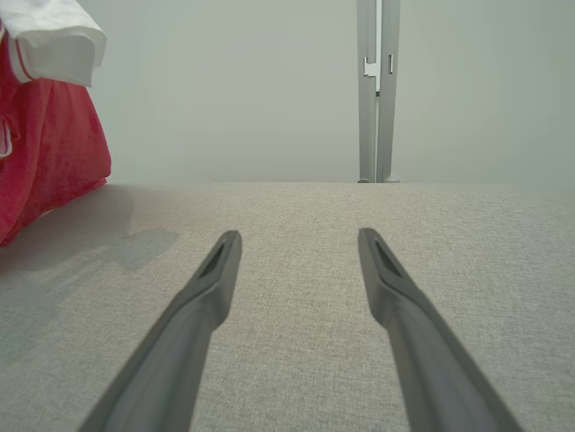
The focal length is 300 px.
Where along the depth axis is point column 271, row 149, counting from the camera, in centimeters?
~75.3 centimeters
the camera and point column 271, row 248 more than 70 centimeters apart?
no
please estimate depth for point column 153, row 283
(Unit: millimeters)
~280 millimeters
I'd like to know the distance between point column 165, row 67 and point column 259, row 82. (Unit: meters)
~0.252 meters
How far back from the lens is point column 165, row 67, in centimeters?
~72.3 centimeters
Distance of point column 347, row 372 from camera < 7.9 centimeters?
no
